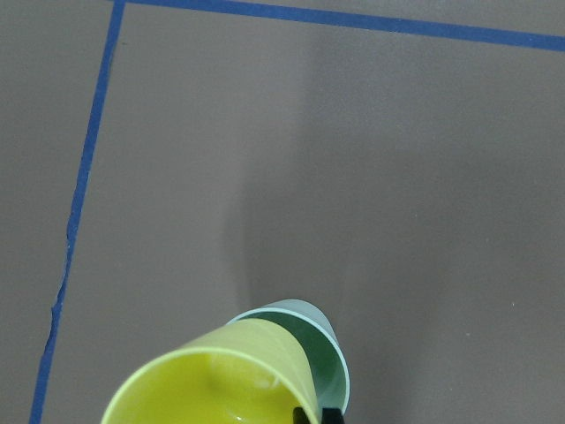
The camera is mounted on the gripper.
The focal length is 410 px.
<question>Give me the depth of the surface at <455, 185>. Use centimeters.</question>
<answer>roughly 28.6 cm</answer>
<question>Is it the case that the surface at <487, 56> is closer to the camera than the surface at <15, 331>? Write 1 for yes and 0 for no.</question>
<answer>1</answer>
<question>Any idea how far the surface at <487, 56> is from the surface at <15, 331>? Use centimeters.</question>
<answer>roughly 42.0 cm</answer>
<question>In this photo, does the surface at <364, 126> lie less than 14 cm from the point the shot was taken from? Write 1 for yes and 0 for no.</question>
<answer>0</answer>
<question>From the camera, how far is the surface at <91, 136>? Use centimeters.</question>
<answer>roughly 32.7 cm</answer>
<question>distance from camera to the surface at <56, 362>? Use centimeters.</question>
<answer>roughly 32.5 cm</answer>
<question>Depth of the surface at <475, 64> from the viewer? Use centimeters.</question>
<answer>roughly 28.6 cm</answer>
